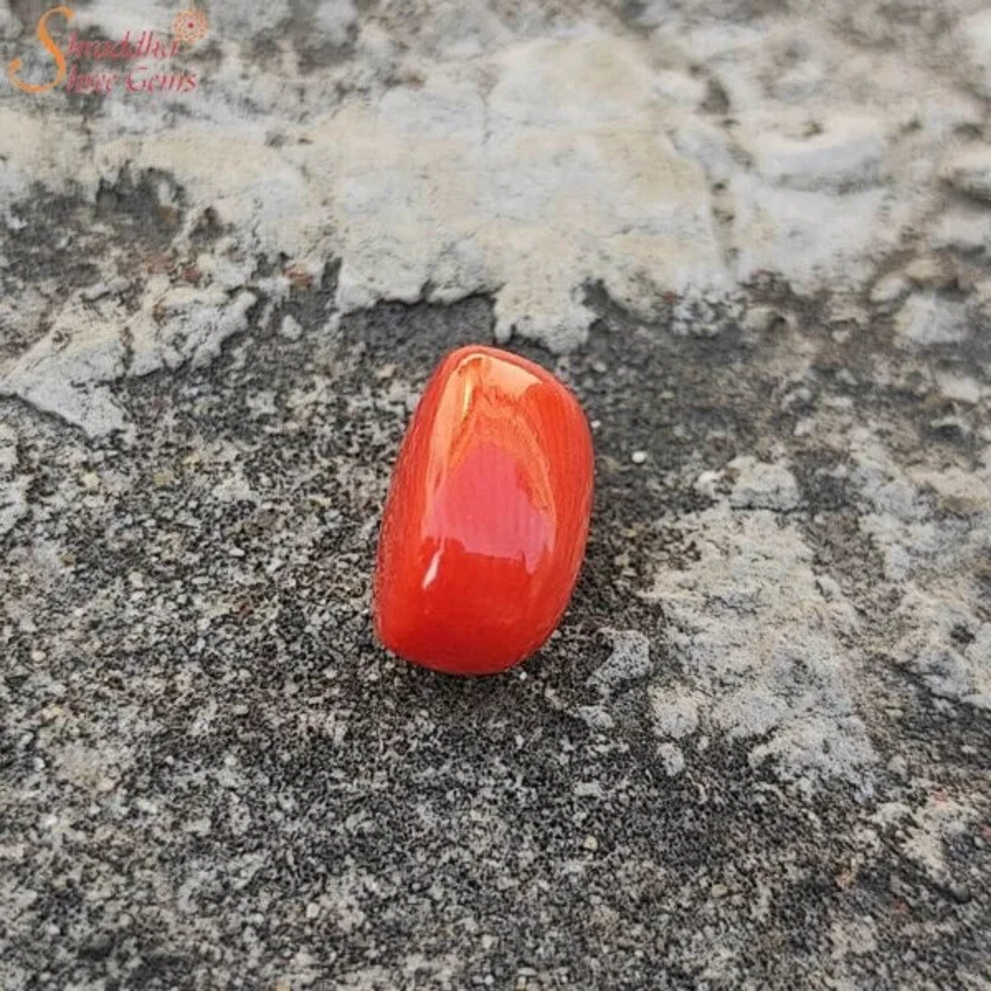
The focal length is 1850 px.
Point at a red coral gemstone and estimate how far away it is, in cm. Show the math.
Location: (484, 516)
Endpoints: (451, 671), (517, 357)
Span in pixels = √((517 − 451)² + (671 − 357)²) = 321 px
True span ≈ 1.3 cm
Distance = focal length × true span ÷ span in pixels = 1850 × 1.3 ÷ 321 = 7.5 cm
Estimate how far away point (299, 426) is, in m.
0.09
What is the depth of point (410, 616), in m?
0.07
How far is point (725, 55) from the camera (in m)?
0.10
